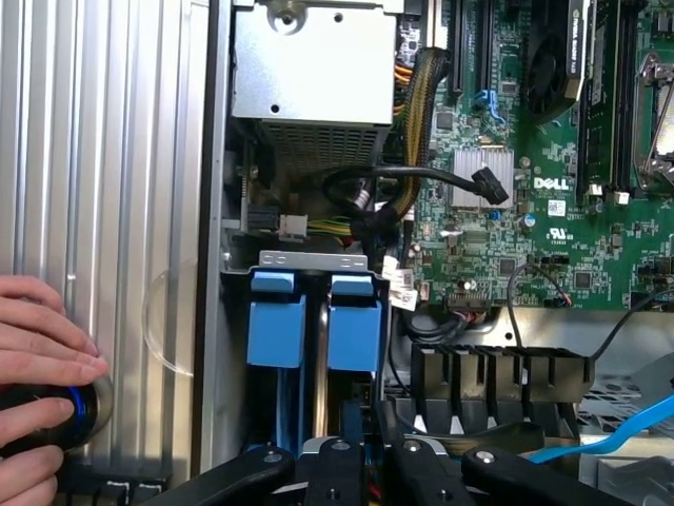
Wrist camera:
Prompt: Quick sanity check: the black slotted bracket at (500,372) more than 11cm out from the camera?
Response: Yes

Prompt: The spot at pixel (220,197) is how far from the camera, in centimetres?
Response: 15.6cm, roughly.

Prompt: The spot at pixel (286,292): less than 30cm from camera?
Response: Yes

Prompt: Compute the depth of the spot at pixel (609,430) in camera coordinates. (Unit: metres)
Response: 0.241m, roughly.

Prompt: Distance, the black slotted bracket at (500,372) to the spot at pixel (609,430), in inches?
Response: I'd say 3.0in.

